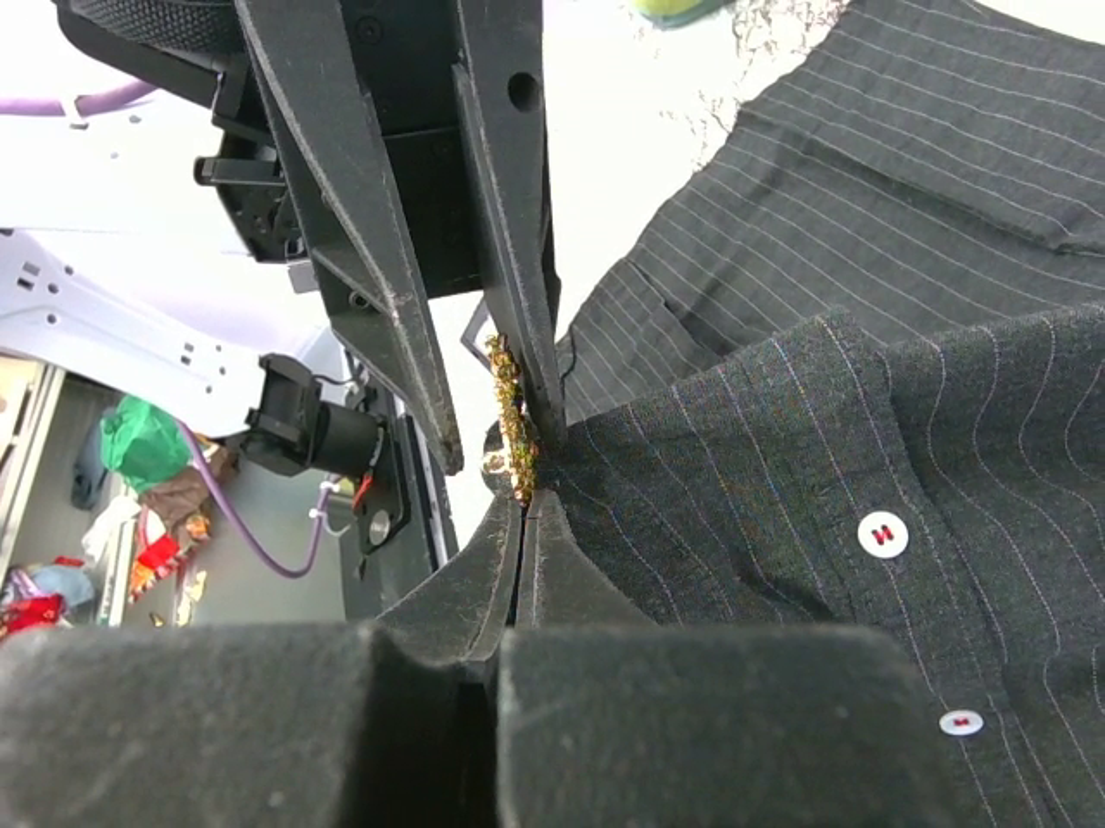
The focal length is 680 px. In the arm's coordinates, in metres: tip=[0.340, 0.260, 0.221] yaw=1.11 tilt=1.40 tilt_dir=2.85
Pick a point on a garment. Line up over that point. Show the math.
Garment: at (907, 301)
Going straight down, the gripper lands at: (618, 535)
Offset right in the image ≈ 0.044 m
Offset up in the image ≈ 0.134 m
Image right, in the arm's axes = (cos(yaw), sin(yaw)) = (cos(1.11), sin(1.11)) = (0.445, 0.896)
Image up, in the arm's axes = (-sin(yaw), cos(yaw)) = (-0.896, 0.445)
Move = offset right × image right + offset up × image up = 0.044 × (0.445, 0.896) + 0.134 × (-0.896, 0.445) = (-0.100, 0.099) m
New position = tip + move = (0.340, 0.260) + (-0.100, 0.099) = (0.240, 0.359) m
Distance to move = √((-0.100)² + 0.099²) = 0.141 m
Already lined up (within 0.02 m)? 0.141 ≥ 0.02, so no
